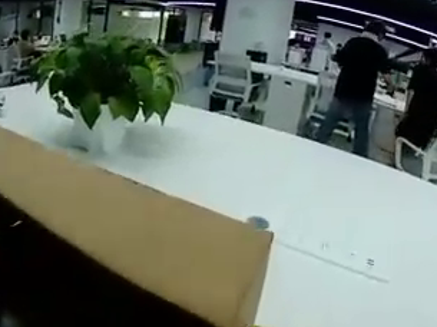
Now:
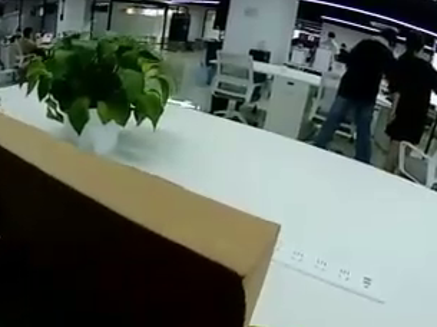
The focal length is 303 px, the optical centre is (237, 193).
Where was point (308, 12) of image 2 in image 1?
[304, 12]
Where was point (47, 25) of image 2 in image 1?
[45, 27]
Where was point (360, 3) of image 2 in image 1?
[355, 3]
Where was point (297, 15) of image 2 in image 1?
[293, 15]
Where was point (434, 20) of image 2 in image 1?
[430, 19]
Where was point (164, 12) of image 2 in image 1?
[160, 14]
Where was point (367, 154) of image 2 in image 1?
[365, 150]
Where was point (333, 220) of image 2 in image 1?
[335, 209]
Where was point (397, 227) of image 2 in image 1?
[396, 216]
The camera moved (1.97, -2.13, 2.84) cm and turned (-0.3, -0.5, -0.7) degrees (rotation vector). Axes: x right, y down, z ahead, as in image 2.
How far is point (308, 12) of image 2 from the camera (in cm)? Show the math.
Same point in image 1: (304, 12)
Lens distortion: too large to triangulate
Depth by eye ≈ 522.5 cm
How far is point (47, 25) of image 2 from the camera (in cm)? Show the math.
Same point in image 1: (45, 27)
Lens distortion: too large to triangulate
Depth by eye ≈ 495.4 cm
